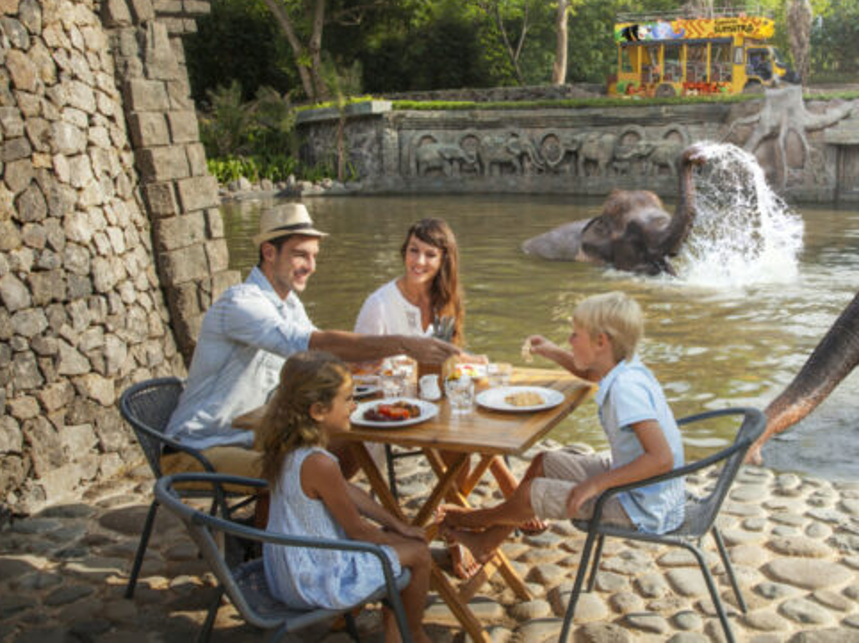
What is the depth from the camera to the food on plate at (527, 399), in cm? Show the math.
Edges: (504, 401), (543, 396)
True size across the view ~ 15.9 cm
Apparent size = sqrt((543 - 504)**2 + (401 - 396)**2) = 39 px
Focal length ~ 890 px
Depth = focal length * true size / apparent size = 890 * 15.9 / 39 = 362.8 cm
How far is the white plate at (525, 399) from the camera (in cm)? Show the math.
Edges: (475, 399), (564, 399)
True size across the view ~ 36.1 cm
Apparent size = 564 - 475 = 89 px
Depth = focal length * true size / apparent size = 890 * 36.1 / 89 = 361.0 cm
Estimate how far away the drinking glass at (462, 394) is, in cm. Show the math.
Edges: (461, 377), (461, 415)
True size across the view ~ 15.1 cm
Apparent size = 415 - 377 = 38 px
Depth = focal length * true size / apparent size = 890 * 15.1 / 38 = 353.7 cm
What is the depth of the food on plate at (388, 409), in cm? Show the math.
Edges: (363, 415), (419, 408)
True size across the view ~ 21.4 cm
Apparent size = sqrt((419 - 363)**2 + (415 - 408)**2) = 56 px
Depth = focal length * true size / apparent size = 890 * 21.4 / 56 = 340.1 cm
